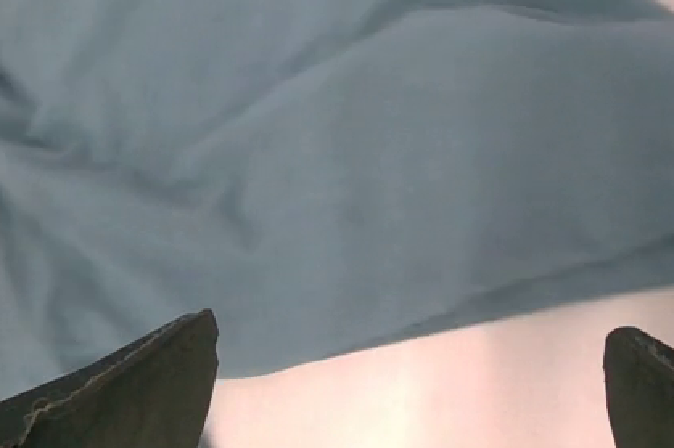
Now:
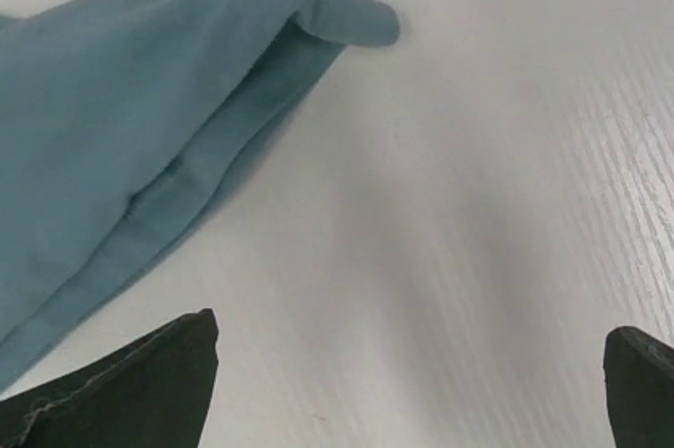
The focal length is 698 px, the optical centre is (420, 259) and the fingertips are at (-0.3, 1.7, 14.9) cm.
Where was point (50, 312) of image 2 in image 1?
[566, 281]
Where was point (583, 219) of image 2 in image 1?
out of view
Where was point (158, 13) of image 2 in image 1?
out of view
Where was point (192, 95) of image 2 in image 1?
out of view
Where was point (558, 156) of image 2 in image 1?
out of view
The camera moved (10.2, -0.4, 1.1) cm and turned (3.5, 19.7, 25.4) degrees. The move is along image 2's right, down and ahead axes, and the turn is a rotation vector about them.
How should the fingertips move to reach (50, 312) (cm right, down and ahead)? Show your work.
Match in image 1: (566, 281)
Lens distortion: small
Corrected for the turn = (566, 281) rotated by (-3.5, -19.7, -25.4) degrees = (336, 311)
Disparity in x = 336 − 50 = 286 px
Pixels from centre = 336 − 420 = -84 px
Depth = (focal length × move right − pixels from centre × move ahead) ÷ disparity = (698 × 10.2 − (-84) × 1.1) ÷ 286 = (7119.6 − (-92.4)) ÷ 286 = 7212 ÷ 286 = 25.2 cm
Right of the camera = (x − centre x) × depth ÷ focal length = (50 − 420) × 25.2 ÷ 698 = -13.4 cm
Down from the camera = (y − centre y) × depth ÷ focal length = (312 − 259) × 25.2 ÷ 698 = 1.9 cm
Offset = (right, down, depth) − fingertips = (-13.4, 1.9, 25.2) − (-0.3, 1.7, 14.9) = (-13.1, 0.2, 10.3) cm
Is that point where the fingertips would close? no
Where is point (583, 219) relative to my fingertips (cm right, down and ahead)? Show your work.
Match in image 1: out of view, so can't triangulate
Depth ≈ 22.3 cm
Right of the camera = (x − centre x) × depth ÷ focal length = (583 − 420) × 22.3 ÷ 698 = 5.2 cm
Down from the camera = (y − centre y) × depth ÷ focal length = (219 − 259) × 22.3 ÷ 698 = -1.3 cm
Offset = (right, down, depth) − fingertips = (5.2, -1.3, 22.3) − (-0.3, 1.7, 14.9) = (5.5, -3.0, 7.4) cm
Is that point where the fingertips would close? no
